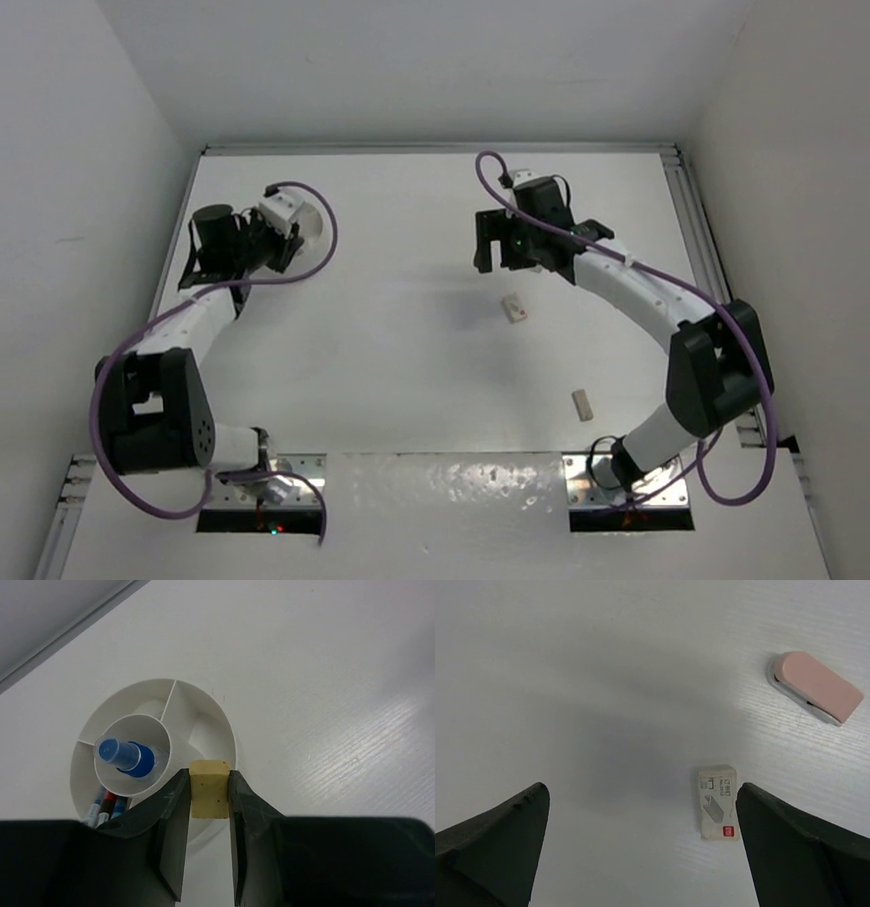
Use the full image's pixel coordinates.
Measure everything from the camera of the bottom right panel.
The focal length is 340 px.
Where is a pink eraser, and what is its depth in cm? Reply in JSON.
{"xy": [818, 688], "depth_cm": 22.0}
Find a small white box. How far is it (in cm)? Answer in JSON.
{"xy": [718, 803], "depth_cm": 26.0}
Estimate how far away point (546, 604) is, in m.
0.283
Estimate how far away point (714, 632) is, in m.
0.261
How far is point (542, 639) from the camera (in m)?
0.288
